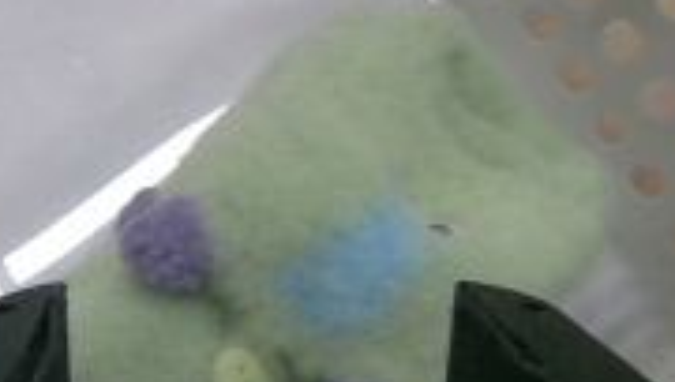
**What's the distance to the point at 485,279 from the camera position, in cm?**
14.8 centimeters.

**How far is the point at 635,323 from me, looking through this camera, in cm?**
21.6 centimeters.

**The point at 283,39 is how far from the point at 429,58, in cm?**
6.0 centimeters.

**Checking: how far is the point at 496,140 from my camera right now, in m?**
0.168 meters.

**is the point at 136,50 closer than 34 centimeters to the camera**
Yes.

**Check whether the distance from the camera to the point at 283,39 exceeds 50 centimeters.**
No.

